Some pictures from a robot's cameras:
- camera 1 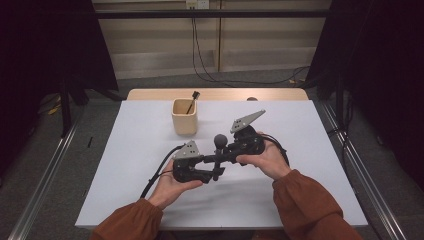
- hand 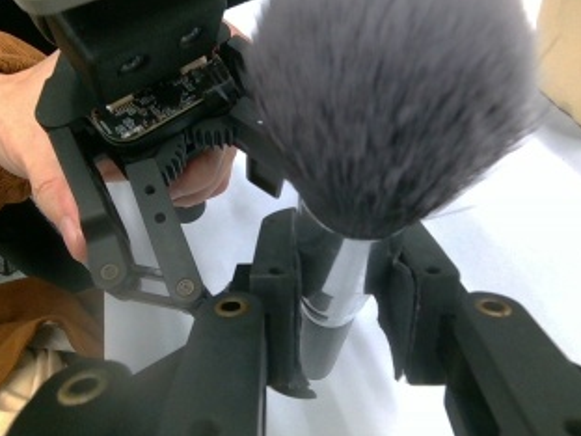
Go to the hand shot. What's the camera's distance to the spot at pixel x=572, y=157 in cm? 23.2
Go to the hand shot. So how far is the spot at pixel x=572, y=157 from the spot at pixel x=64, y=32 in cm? 25.8
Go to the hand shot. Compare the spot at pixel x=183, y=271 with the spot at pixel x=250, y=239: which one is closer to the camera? spot at pixel x=183, y=271
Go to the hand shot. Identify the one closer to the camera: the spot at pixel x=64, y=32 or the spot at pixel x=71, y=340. spot at pixel x=64, y=32
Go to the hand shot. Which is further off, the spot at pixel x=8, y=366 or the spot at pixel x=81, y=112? spot at pixel x=8, y=366
